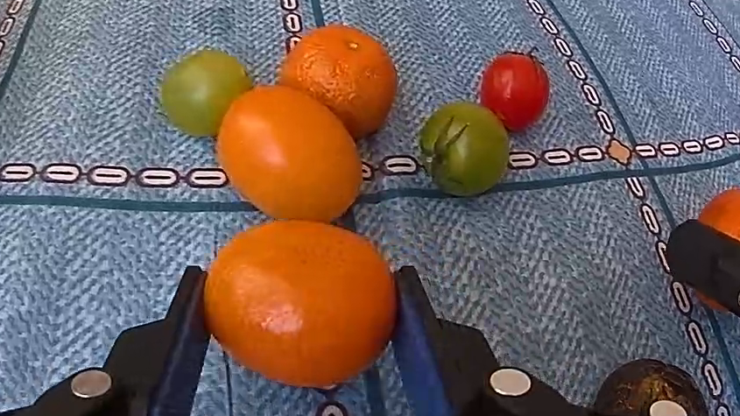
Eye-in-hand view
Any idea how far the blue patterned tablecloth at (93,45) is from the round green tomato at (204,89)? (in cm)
Around 7.3 centimetres.
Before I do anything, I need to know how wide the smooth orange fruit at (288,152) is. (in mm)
Around 43 millimetres.
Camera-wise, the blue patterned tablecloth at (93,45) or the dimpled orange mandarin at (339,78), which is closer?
The dimpled orange mandarin.
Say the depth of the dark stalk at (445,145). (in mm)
Around 159 millimetres.
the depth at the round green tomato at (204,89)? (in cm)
Around 16.2 centimetres.
